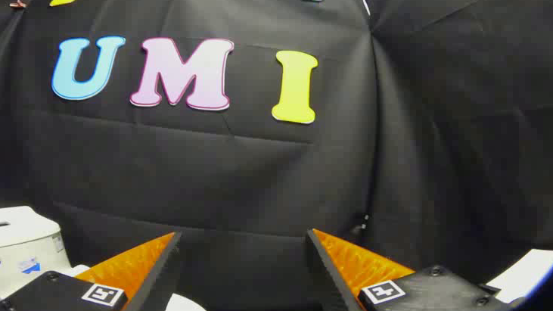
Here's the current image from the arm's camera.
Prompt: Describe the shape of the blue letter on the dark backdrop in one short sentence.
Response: It is a curved U shape, open at the top.

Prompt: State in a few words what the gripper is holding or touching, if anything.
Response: Nothing between its fingers

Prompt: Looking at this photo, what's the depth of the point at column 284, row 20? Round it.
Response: 0.92 m

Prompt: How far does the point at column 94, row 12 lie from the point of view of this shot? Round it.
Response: 0.72 m

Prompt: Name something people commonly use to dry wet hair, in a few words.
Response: A towel or hair dryer

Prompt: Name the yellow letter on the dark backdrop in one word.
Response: I

